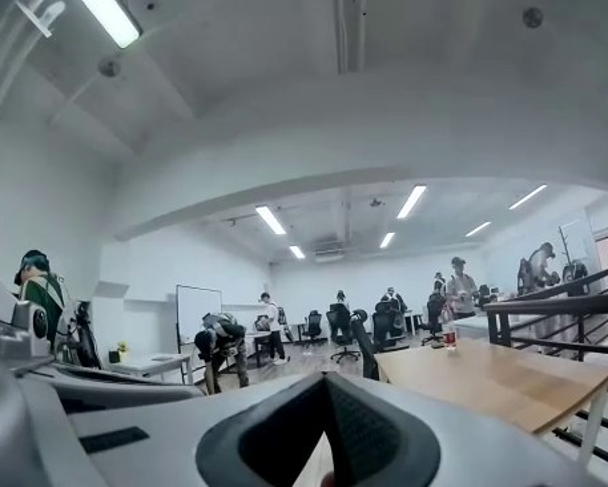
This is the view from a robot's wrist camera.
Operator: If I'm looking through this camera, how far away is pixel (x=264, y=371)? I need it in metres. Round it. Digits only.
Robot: 3.5
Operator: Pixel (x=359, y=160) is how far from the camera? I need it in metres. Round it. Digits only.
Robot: 1.5
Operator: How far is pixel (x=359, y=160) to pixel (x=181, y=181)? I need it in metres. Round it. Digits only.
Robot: 1.6
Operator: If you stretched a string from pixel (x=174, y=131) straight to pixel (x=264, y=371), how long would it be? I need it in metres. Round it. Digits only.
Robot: 4.1
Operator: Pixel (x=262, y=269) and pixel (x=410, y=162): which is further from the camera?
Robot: pixel (x=262, y=269)
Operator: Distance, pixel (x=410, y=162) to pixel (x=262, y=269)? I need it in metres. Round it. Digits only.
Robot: 5.4
